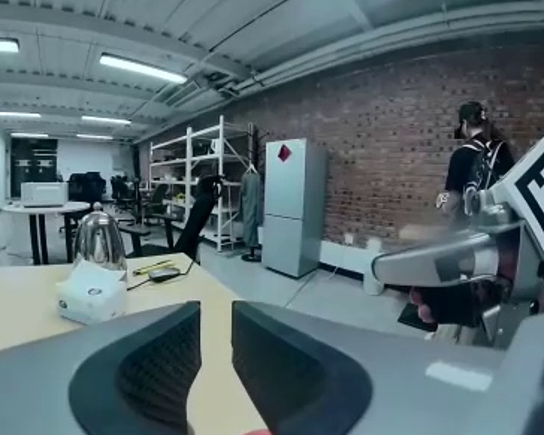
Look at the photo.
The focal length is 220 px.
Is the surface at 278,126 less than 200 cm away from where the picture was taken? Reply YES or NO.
NO

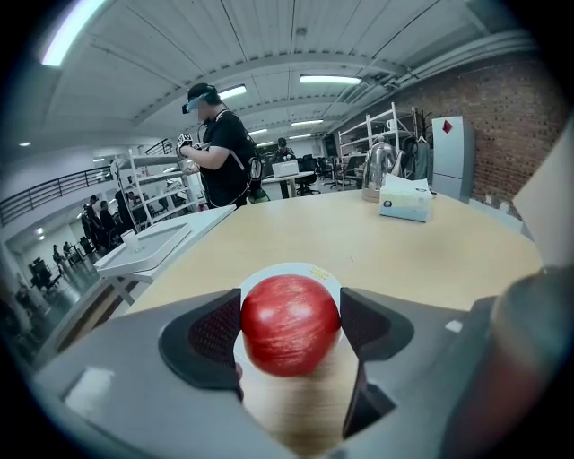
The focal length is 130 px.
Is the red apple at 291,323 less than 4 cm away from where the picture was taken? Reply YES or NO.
NO

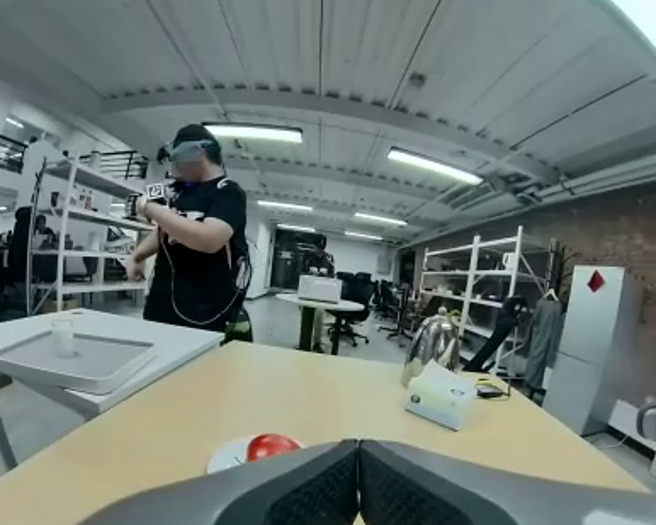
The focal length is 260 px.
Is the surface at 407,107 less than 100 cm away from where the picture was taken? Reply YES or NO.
NO

